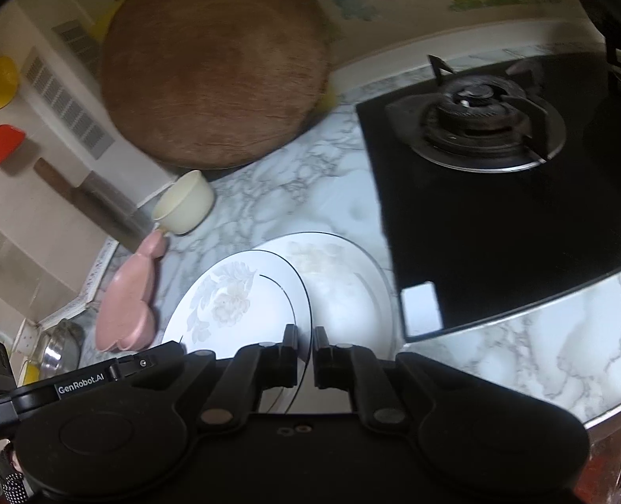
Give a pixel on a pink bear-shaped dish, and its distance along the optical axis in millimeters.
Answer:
(129,307), 408 millimeters

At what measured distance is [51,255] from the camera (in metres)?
0.356

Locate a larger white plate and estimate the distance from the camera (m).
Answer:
(346,287), 0.213 m

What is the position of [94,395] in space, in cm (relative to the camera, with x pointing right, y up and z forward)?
(-5.3, -3.4, 5.1)

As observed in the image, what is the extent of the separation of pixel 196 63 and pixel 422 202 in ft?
1.188

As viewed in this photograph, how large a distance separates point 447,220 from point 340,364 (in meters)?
0.178

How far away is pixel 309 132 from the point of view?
462mm

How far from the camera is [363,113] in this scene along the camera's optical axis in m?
0.409

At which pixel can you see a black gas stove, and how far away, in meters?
(488, 153), 0.232 meters

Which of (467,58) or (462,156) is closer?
(462,156)

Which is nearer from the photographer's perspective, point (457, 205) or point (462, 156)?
point (457, 205)

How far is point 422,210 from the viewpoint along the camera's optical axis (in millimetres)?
244

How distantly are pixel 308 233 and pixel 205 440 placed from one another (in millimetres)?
213

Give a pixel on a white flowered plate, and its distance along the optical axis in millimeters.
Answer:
(232, 307), 195 millimeters

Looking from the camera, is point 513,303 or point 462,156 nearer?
point 513,303

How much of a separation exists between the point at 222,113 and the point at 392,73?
317 millimetres

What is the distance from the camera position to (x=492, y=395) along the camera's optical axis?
0.057 m

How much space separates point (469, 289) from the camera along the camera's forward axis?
7.10 inches

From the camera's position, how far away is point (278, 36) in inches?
12.84

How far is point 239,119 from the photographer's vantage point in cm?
42.2

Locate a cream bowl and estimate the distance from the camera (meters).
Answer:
[184,204], 0.410 meters

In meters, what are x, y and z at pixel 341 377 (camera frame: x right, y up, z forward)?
(0.011, -0.043, 0.093)

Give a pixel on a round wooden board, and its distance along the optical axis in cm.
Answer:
[216,82], 36.9 cm
